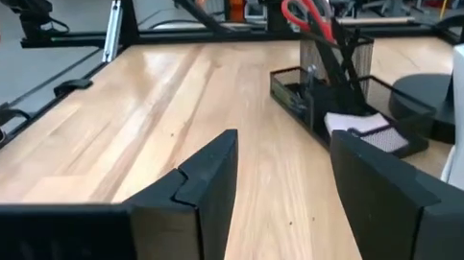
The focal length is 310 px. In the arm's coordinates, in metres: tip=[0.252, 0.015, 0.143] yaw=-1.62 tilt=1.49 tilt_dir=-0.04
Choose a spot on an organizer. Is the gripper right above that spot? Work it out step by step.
Organizer: pixel (349, 107)
Going straight down, the gripper lands: below the picture
Error right in the picture ≈ 0.106 m
Error up in the picture ≈ 0.267 m
Picture right, in the arm's axes = (cos(yaw), sin(yaw)) = (cos(-1.62), sin(-1.62)) = (-0.049, -0.999)
Picture up, in the arm's axes = (-sin(yaw), cos(yaw)) = (0.999, -0.049)
Move = error right × picture right + error up × picture up = 0.106 × (-0.049, -0.999) + 0.267 × (0.999, -0.049) = (0.262, -0.119) m
New position = tip + move = (0.252, 0.015) + (0.262, -0.119) = (0.514, -0.104) m
Length of the move = √(0.262² + (-0.119)²) = 0.288 m
Lined up (within 0.02 m)? 0.288 ≥ 0.02, so no
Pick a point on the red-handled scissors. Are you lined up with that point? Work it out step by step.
Red-handled scissors: pixel (312, 10)
Going straight down, the gripper lands: below the picture
Error right in the picture ≈ 0.070 m
Error up in the picture ≈ 0.360 m
Picture right, in the arm's axes = (cos(yaw), sin(yaw)) = (cos(-1.62), sin(-1.62)) = (-0.049, -0.999)
Picture up, in the arm's axes = (-sin(yaw), cos(yaw)) = (0.999, -0.049)
Move = error right × picture right + error up × picture up = 0.070 × (-0.049, -0.999) + 0.360 × (0.999, -0.049) = (0.356, -0.088) m
New position = tip + move = (0.252, 0.015) + (0.356, -0.088) = (0.608, -0.073) m
Length of the move = √(0.356² + (-0.088)²) = 0.367 m
Lined up (within 0.02 m)? 0.367 ≥ 0.02, so no
